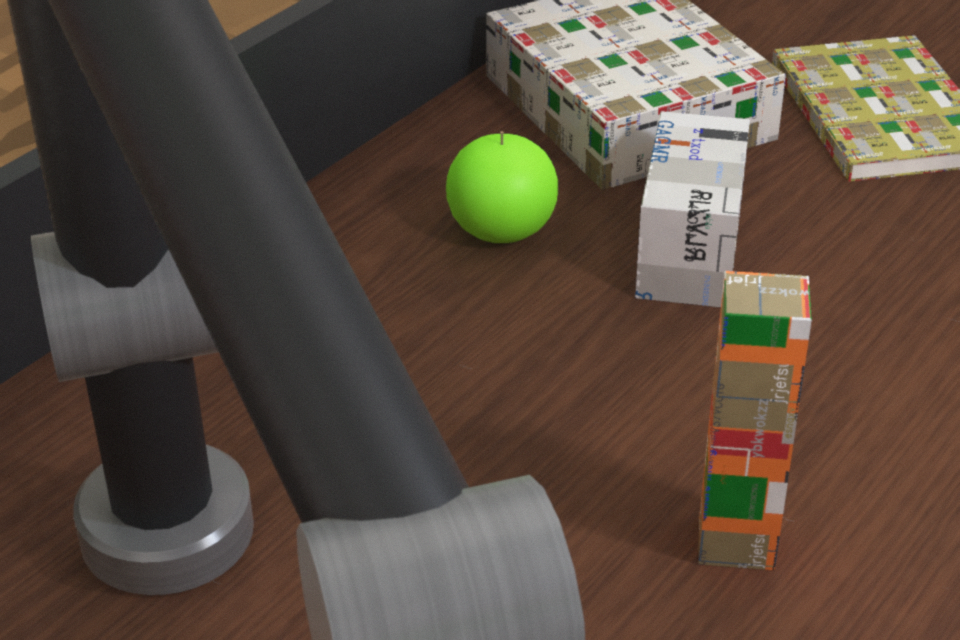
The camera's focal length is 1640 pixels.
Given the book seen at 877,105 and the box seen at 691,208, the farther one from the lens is the book.
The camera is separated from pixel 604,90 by 1.29 meters.
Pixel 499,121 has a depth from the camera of 1.38 meters.
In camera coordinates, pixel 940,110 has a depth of 1.35 meters.
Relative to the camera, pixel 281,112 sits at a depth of 1.25 meters.
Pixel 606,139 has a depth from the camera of 1.26 meters.
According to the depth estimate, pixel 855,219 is 1.26 meters from the camera.
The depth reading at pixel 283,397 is 0.60 meters.
